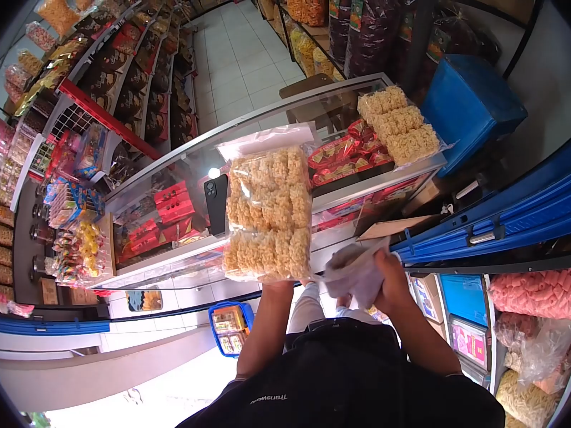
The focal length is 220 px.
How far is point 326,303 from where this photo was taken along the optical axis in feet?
5.119

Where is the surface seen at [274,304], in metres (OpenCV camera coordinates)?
(-0.020, 0.164, 0.372)

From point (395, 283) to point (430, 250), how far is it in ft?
2.613

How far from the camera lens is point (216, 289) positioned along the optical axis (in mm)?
1676

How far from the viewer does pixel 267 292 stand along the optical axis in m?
0.384

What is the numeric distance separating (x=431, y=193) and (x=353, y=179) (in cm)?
39.1

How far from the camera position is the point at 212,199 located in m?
0.582

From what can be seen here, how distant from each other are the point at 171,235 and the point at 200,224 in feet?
0.335

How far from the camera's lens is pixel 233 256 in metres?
0.332

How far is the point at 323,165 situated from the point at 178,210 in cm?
47.1

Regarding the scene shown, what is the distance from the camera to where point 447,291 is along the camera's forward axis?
810 mm

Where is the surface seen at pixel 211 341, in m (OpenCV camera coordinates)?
(-0.552, 0.941, 1.363)

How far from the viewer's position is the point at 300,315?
2.646ft

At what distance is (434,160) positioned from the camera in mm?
484

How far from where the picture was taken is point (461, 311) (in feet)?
2.206

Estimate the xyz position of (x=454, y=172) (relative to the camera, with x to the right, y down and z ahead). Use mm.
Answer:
(577, -142, 576)
